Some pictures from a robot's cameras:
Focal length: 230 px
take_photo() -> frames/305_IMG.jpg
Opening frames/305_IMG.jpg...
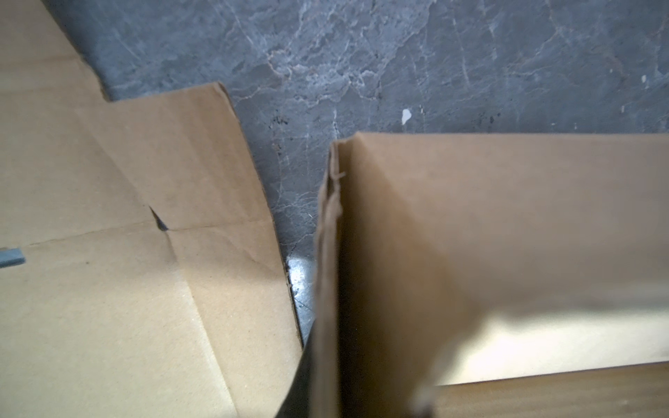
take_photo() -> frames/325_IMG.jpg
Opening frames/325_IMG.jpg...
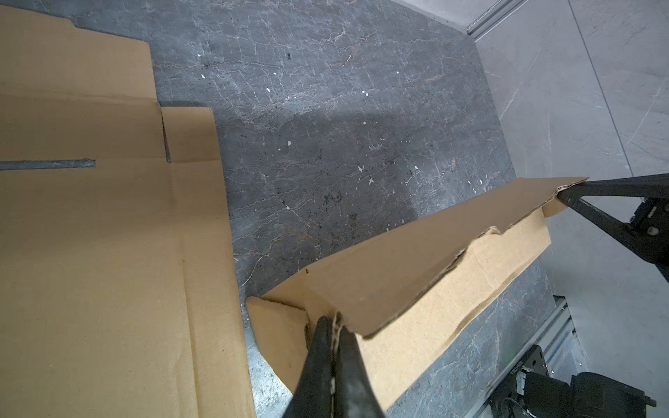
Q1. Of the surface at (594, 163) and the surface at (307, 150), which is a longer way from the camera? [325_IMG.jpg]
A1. Farther: the surface at (594, 163)

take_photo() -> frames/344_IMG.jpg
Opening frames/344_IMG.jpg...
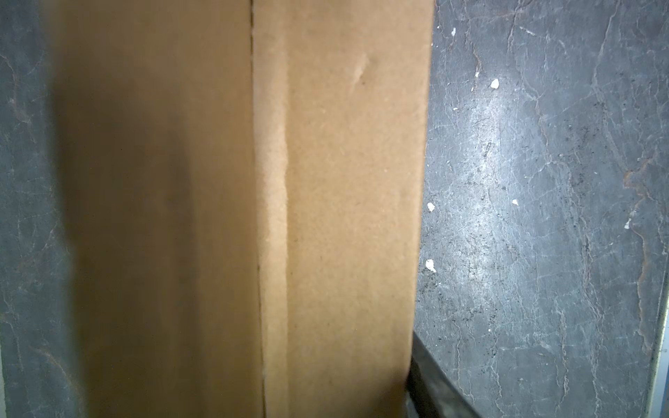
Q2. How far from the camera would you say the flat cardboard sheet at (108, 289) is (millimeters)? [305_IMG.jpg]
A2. 101 mm.

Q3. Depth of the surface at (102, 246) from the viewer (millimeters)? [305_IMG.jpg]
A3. That's 96 mm.

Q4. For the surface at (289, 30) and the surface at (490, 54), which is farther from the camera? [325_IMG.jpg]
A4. It's the surface at (490, 54).

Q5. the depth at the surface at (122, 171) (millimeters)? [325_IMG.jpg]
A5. Maybe 209 mm.

